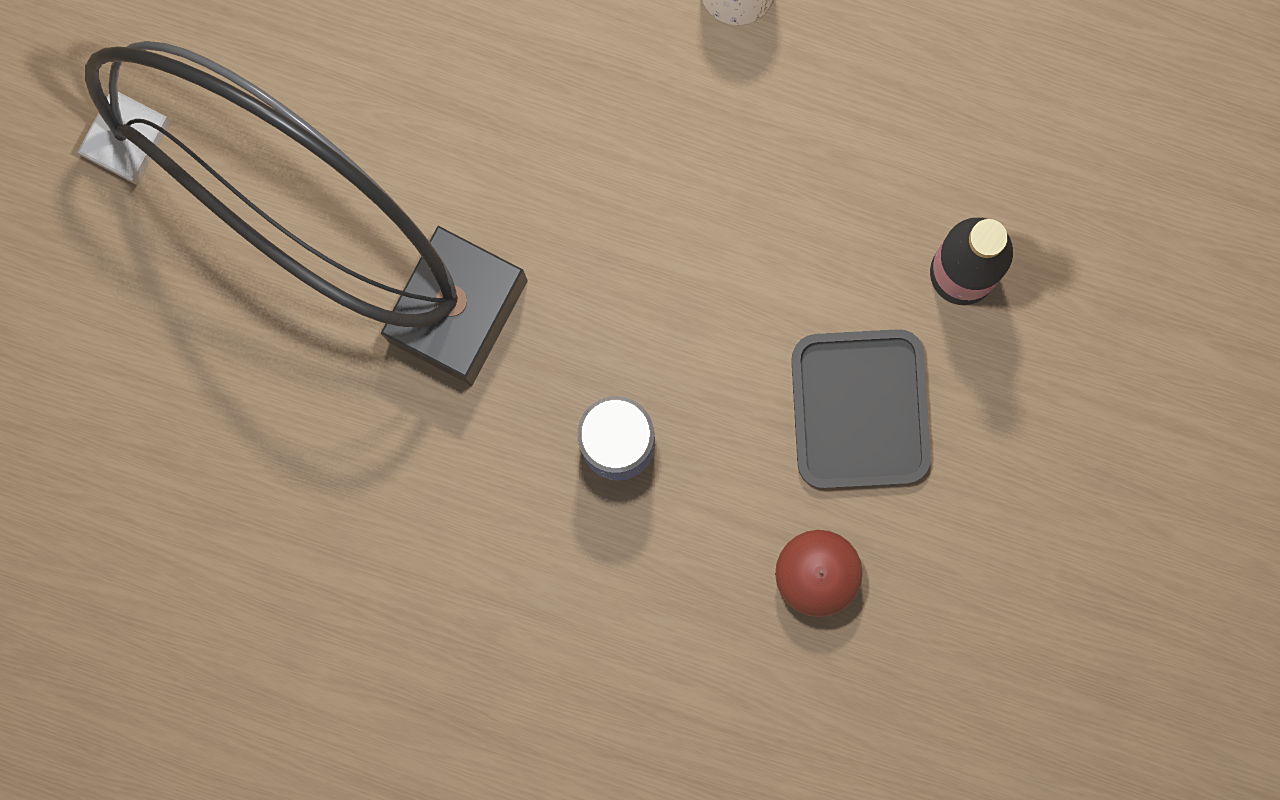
Find the depth of the can at column 616, row 437.
Answer:
approximately 2.6m
Find the depth of pixel column 956, row 579.
Answer:
approximately 2.7m
Find the depth of the bottle at column 971, row 260.
Answer:
approximately 2.6m
Find the depth of the tray at column 860, row 409.
Answer:
approximately 2.8m
Find the depth of pixel column 571, row 774.
Answer:
approximately 2.7m
Find the depth of pixel column 972, row 245.
Answer:
approximately 2.5m
Tell me the distance from the viewpoint to pixel column 39, row 145.
Answer:
approximately 2.8m
